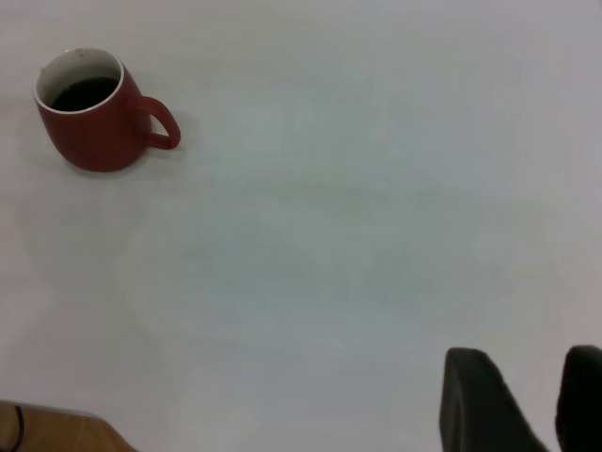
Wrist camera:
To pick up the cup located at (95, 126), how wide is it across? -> 9.5 cm.
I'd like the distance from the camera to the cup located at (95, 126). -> 51.5 cm.
